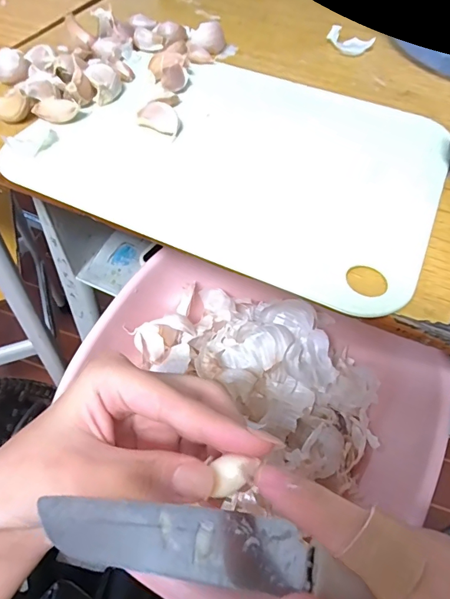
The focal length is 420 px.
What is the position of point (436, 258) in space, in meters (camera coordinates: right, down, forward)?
(0.109, -0.021, 0.214)

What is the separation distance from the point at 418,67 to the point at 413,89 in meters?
0.04

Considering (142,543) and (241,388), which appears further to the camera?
(241,388)

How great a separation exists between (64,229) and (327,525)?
30.9 centimetres

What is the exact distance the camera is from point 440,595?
0.368 ft

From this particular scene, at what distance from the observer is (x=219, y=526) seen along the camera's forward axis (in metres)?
0.13

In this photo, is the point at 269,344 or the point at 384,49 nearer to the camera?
the point at 269,344

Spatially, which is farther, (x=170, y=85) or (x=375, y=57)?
(x=375, y=57)

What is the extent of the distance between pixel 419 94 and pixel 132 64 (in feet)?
0.73

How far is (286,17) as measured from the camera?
0.40m

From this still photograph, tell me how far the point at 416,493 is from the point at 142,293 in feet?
0.67

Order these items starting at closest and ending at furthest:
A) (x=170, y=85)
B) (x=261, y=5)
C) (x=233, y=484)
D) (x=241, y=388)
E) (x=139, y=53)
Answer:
1. (x=233, y=484)
2. (x=241, y=388)
3. (x=170, y=85)
4. (x=139, y=53)
5. (x=261, y=5)

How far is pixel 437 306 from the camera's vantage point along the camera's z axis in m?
0.20

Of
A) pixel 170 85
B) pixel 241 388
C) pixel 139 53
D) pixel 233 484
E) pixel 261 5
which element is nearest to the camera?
pixel 233 484

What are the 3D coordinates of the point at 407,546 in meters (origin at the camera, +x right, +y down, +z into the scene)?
(0.051, 0.069, 0.116)

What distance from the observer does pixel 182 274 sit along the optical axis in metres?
0.31

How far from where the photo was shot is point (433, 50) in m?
0.35

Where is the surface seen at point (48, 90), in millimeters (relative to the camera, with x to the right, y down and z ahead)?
(-118, -139, 278)

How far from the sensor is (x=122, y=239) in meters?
0.42

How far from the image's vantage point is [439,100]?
31.3 cm

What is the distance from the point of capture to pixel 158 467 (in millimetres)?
152

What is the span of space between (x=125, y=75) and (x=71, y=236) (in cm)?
13.9
